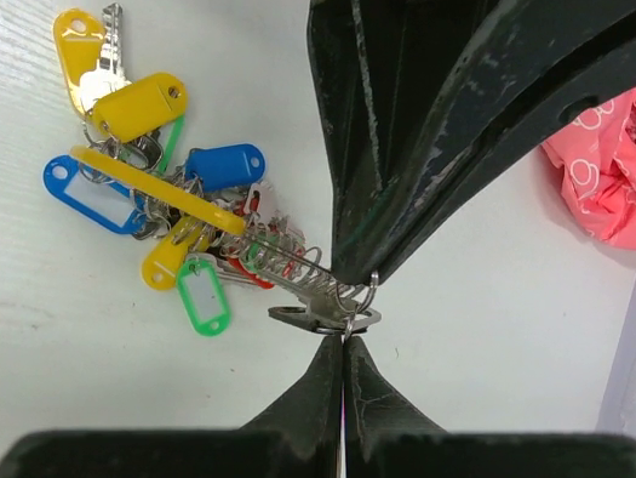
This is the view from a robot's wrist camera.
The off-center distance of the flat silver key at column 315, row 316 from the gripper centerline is 0.4 inches to the left.
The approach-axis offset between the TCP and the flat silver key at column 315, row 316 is 0.5 inches.
